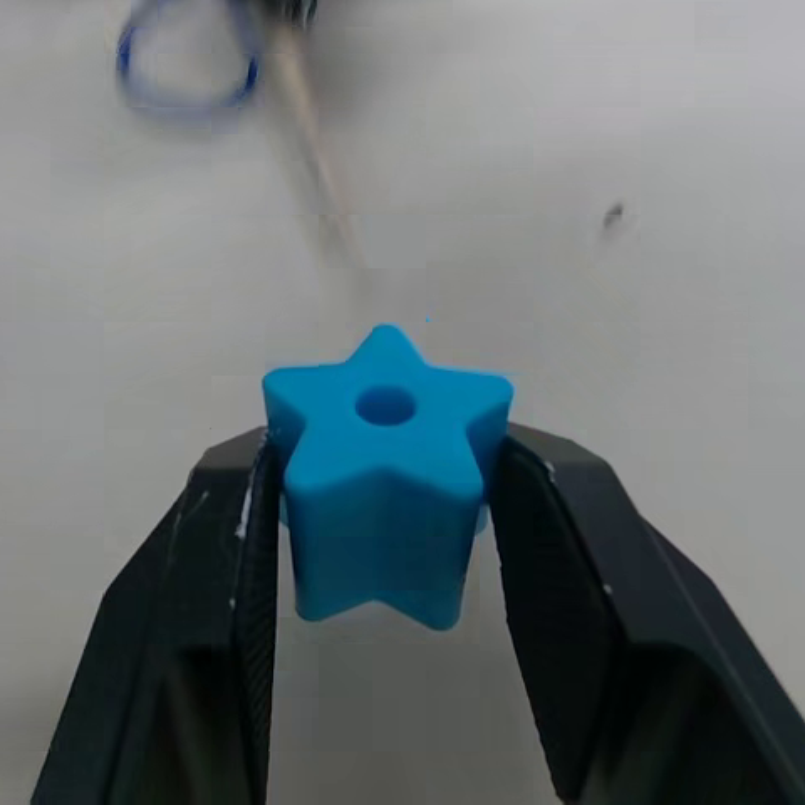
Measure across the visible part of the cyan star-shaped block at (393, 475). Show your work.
Real size ≈ 2.5 cm
Edges: (284, 467), (488, 482)
Apparent size = √((488 − 284)² + (482 − 467)²) = 205 px
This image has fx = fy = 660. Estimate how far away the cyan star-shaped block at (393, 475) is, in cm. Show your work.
Distance from the camera = focal length × real size / apparent size = 660 × 2.5 / 205 = 8.0 cm
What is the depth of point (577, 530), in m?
0.065
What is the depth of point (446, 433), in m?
0.082
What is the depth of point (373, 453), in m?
0.080
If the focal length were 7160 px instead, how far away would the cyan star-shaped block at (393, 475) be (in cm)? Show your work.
Distance from the camera = focal length × real size / apparent size = 7160 × 2.5 / 205 = 87.3 cm
